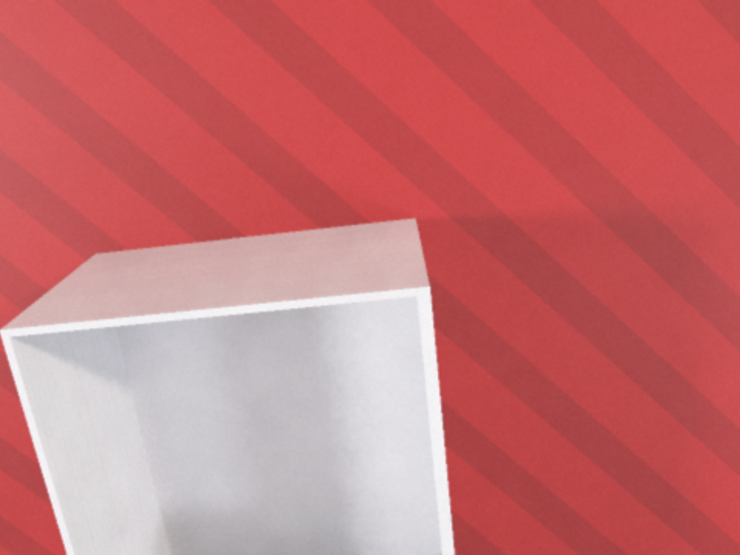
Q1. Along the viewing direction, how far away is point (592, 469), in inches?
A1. Approximately 10.7in

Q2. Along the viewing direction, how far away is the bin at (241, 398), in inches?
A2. Approximately 10.3in

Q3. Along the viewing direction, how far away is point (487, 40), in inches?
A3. Approximately 8.8in

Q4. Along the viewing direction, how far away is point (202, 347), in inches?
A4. Approximately 10.0in

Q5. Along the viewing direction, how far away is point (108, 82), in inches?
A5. Approximately 8.9in

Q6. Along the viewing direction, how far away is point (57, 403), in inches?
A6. Approximately 8.0in

